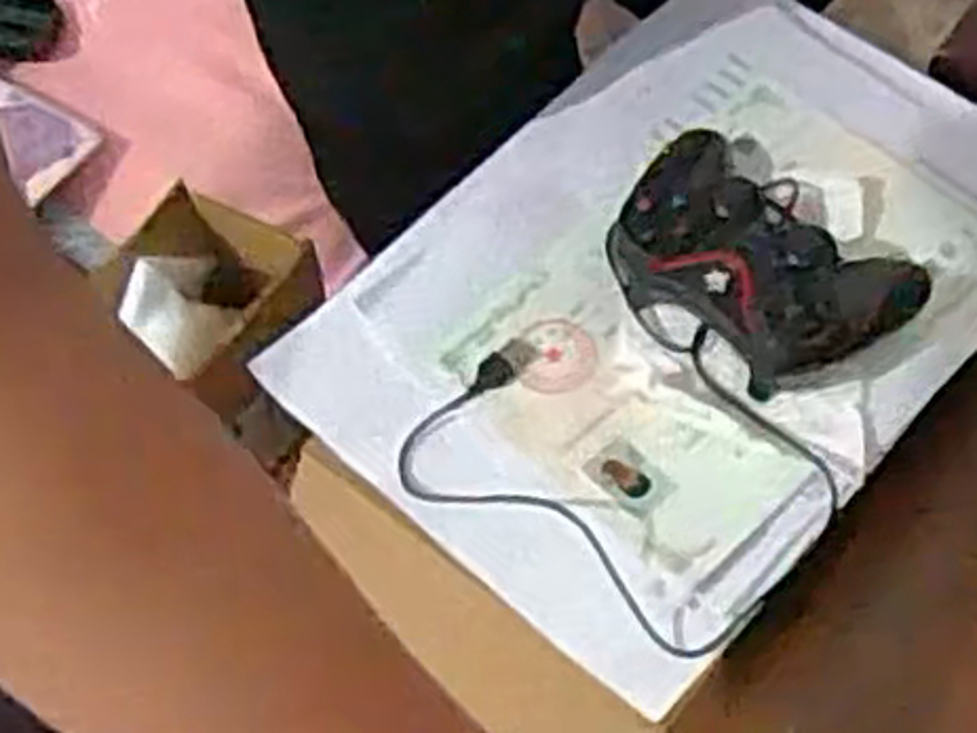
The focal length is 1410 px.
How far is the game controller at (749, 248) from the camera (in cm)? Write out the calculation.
Opposite edges: (650, 161), (903, 326)
Actual size ~ 14.9 cm
Apparent size = sqrt((903 - 650)**2 + (326 - 161)**2) = 302 px
Distance from the camera = focal length * actual size / apparent size = 1410 * 14.9 / 302 = 69.6 cm
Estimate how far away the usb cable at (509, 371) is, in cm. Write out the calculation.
Opposite edges: (436, 408), (765, 607)
Actual size ~ 18.1 cm
Apparent size = sqrt((765 - 436)**2 + (607 - 408)**2) = 385 px
Distance from the camera = focal length * actual size / apparent size = 1410 * 18.1 / 385 = 66.3 cm
